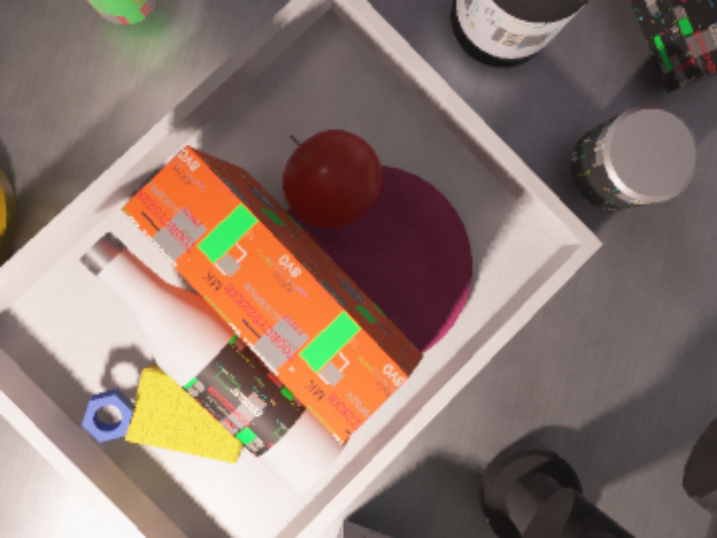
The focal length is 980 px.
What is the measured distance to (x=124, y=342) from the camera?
81.0 cm

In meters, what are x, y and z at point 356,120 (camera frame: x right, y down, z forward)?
(-0.002, -0.124, 0.815)

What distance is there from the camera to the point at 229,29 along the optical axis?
2.673ft

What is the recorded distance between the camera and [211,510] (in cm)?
81.3

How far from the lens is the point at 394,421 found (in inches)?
31.25

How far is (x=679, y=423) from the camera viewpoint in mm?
825

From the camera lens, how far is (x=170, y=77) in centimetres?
81.4

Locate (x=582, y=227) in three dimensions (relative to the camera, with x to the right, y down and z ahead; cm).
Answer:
(17.3, -3.2, 74.7)

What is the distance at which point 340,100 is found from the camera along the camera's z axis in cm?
81.4

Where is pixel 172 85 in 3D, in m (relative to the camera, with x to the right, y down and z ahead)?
(-0.152, -0.151, 0.814)

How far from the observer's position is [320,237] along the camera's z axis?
80.9 centimetres

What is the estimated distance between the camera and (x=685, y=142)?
71.4cm
